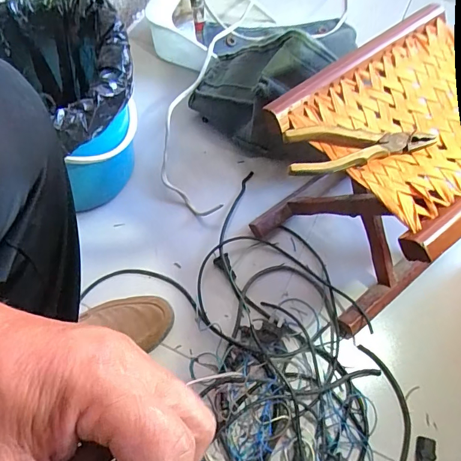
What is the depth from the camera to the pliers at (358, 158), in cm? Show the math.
Opposite edges: (289, 166), (423, 148)
Actual size across the view ≈ 15.1 cm
Size in the image = √((423 - 289)² + (166 - 148)²) = 135 px
Focal length ≈ 410 px
Distance = focal length · actual size / size in the image = 410 · 15.1 / 135 = 45.9 cm
